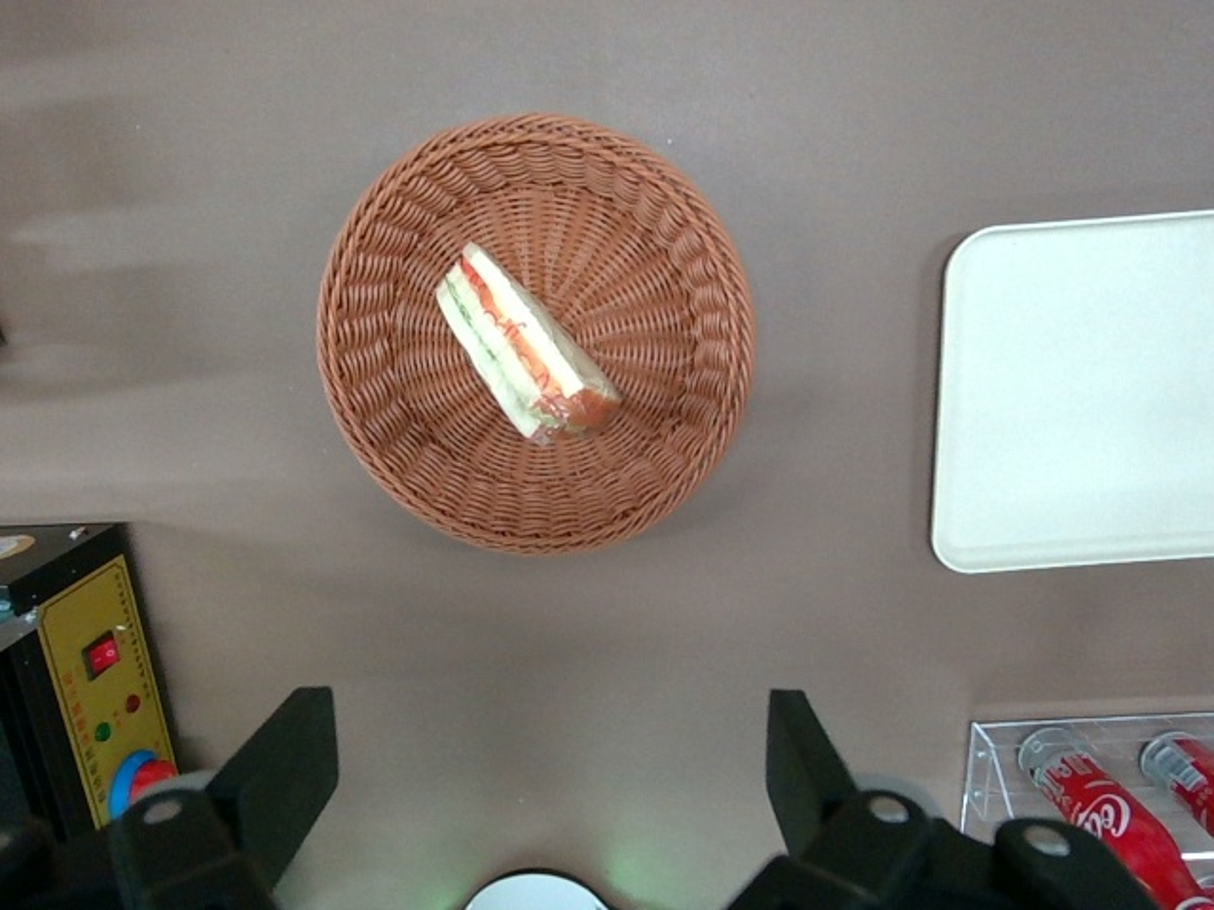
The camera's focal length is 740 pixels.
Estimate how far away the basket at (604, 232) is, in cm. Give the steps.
Actual span ≈ 28.8 cm
Edge pixels: (536, 116), (536, 552)
Apparent span = 552 - 116 = 436 px
Depth = focal length · actual span / apparent span = 740 · 28.8 / 436 = 48.9 cm
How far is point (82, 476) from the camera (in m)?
0.578
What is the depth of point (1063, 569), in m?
0.594
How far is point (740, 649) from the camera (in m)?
0.618
